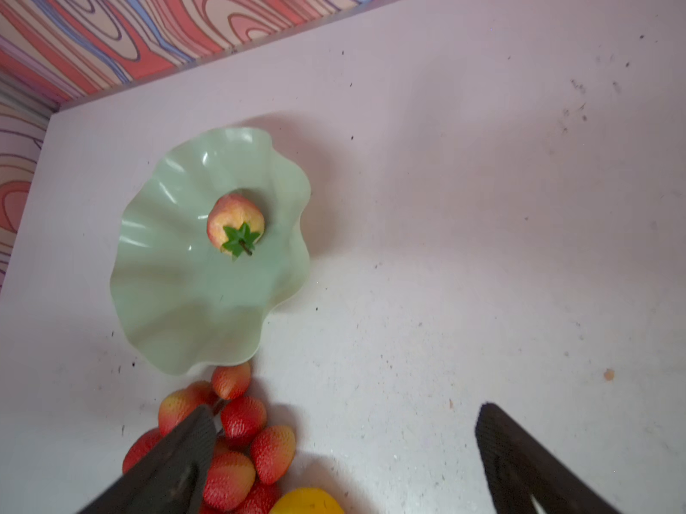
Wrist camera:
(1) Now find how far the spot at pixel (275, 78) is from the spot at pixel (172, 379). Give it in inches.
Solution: It comes to 14.4 in.
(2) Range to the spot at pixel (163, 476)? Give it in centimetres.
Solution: Looks like 6.9 cm.
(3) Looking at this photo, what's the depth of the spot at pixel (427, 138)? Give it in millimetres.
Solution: 289 mm.
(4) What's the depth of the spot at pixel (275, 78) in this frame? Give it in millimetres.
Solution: The depth is 376 mm.
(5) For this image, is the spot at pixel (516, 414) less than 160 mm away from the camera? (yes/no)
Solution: No.
